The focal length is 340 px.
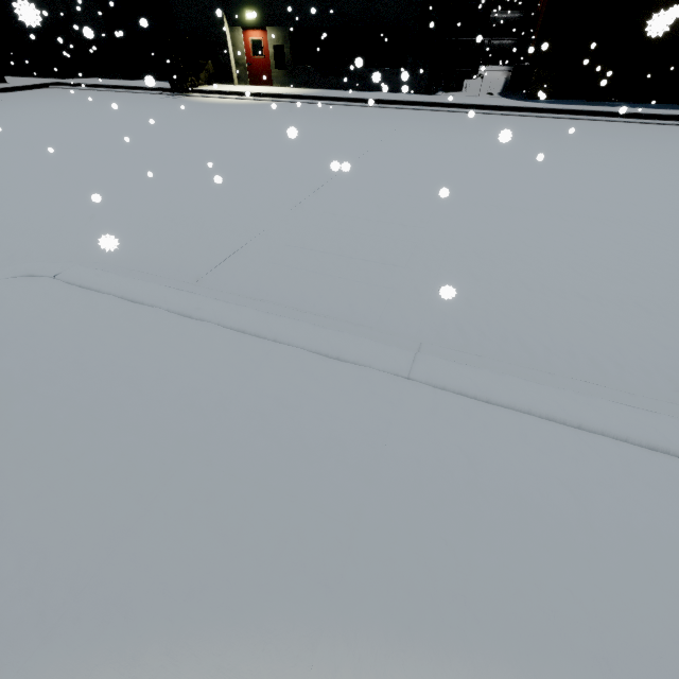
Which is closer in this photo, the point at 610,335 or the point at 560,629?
the point at 560,629

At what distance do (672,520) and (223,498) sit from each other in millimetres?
2717

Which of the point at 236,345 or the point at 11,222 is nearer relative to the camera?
the point at 236,345

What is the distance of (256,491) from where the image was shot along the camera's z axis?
216cm

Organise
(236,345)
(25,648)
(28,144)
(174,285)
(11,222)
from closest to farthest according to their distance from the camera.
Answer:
1. (25,648)
2. (236,345)
3. (174,285)
4. (11,222)
5. (28,144)

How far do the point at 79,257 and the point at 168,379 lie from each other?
354cm

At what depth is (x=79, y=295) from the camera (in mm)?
3789

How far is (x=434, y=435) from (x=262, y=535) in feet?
4.32

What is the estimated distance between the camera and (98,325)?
3.39m

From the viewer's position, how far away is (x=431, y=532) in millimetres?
1979

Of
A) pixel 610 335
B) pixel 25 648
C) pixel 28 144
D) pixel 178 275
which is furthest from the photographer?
pixel 28 144

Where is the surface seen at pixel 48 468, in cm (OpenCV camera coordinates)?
(-196, 87, 228)

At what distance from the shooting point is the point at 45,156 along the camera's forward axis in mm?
9109

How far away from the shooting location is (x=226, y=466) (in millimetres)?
2281

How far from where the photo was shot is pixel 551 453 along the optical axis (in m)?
2.36

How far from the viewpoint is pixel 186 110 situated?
14.4 m

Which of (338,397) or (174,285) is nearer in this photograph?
(338,397)

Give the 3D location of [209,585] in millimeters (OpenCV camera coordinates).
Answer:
(-687, 1299, 1795)

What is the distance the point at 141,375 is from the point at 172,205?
191 inches

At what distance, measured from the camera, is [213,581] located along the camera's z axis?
5.92ft

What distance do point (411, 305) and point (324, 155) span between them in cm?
690

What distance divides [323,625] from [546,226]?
20.8ft

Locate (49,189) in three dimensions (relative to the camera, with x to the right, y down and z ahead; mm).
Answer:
(-6140, -3176, 7184)
